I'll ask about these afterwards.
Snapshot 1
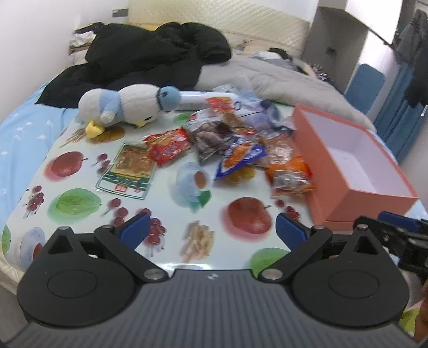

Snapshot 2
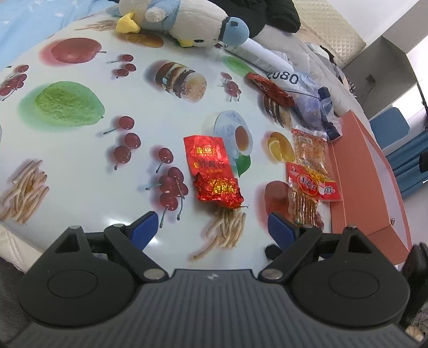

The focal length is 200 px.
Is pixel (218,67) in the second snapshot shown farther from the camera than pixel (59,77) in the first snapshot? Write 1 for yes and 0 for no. 0
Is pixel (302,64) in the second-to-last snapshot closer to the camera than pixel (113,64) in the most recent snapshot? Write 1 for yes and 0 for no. 0
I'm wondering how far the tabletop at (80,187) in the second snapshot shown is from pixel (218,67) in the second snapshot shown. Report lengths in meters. 0.351 m
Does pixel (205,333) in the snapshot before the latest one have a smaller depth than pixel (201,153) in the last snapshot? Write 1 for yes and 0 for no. 1
